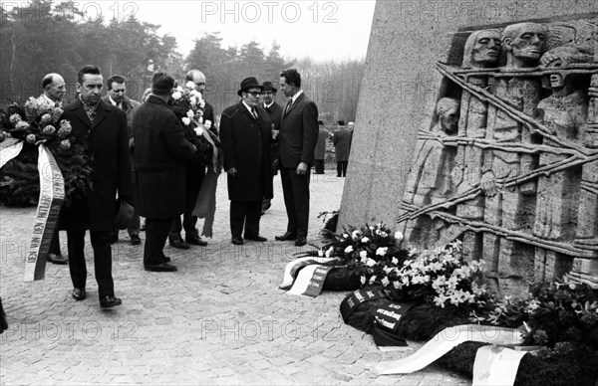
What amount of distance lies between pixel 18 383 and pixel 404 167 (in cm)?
431

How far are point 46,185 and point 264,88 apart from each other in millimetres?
4445

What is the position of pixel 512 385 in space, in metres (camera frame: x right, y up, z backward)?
(1.34, -1.21, -3.62)

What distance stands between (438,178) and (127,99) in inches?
175

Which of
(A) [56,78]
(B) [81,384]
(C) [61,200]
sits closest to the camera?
(B) [81,384]

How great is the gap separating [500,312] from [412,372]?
3.09ft

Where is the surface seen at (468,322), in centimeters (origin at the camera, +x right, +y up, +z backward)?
(133, -102, -451)

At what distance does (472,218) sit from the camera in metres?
5.20

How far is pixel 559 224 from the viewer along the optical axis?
443 cm

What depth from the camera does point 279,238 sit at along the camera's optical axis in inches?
323

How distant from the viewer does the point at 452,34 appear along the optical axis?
555cm

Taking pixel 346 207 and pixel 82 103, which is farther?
pixel 346 207

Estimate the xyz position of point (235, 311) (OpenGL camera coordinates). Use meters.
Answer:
(-0.58, -1.10, -5.32)

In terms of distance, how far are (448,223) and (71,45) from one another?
2512cm

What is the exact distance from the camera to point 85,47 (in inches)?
1086

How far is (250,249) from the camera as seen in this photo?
25.3 ft

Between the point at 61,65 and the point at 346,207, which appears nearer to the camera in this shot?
the point at 346,207

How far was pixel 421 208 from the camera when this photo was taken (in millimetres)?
5715

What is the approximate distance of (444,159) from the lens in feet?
18.2

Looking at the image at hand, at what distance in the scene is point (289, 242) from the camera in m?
8.11

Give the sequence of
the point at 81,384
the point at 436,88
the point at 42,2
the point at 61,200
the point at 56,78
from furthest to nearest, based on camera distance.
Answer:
the point at 42,2 → the point at 56,78 → the point at 436,88 → the point at 61,200 → the point at 81,384

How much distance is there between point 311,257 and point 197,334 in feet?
6.76

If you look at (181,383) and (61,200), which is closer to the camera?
(181,383)
